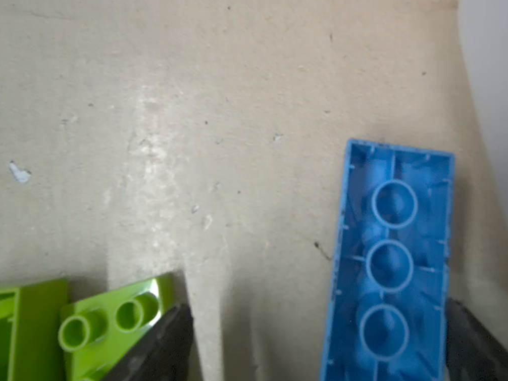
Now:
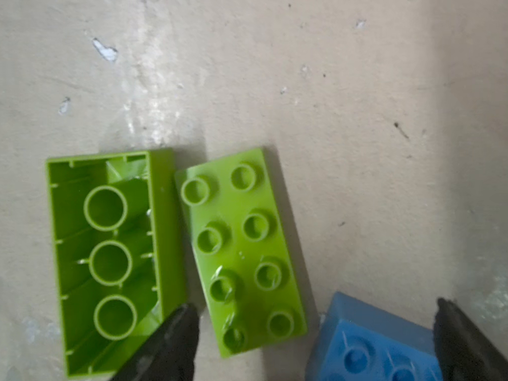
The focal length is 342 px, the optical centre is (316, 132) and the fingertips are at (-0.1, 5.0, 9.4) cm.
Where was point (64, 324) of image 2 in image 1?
out of view
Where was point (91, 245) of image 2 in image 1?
out of view
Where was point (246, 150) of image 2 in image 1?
[145, 280]
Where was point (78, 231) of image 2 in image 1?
out of view
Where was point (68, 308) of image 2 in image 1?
out of view
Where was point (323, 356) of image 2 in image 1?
out of view
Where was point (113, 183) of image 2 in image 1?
out of view
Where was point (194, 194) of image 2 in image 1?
[76, 335]
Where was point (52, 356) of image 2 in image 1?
out of view
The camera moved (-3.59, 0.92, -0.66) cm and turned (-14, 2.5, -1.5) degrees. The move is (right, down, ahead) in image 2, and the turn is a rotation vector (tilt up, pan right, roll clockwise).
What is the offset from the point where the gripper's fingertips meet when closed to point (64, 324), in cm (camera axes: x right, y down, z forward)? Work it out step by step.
Match in image 1: out of view, so can't triangulate
Depth ≈ 10.5 cm
Right of the camera ≈ -7.8 cm
Down from the camera ≈ 5.6 cm
From the fingertips = (right, down, depth) − fingertips = (-7.8, 5.6, 10.5) − (-0.1, 5.0, 9.4) = (-7.7, 0.6, 1.1) cm
Between the fingers? no
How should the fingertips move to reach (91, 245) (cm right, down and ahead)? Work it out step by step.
Match in image 1: out of view, so can't triangulate
Depth ≈ 11.1 cm
Right of the camera ≈ -7.3 cm
Down from the camera ≈ 3.5 cm
From the fingertips = (right, down, depth) − fingertips = (-7.3, 3.5, 11.1) − (-0.1, 5.0, 9.4) = (-7.2, -1.5, 1.7) cm
Between the fingers? no
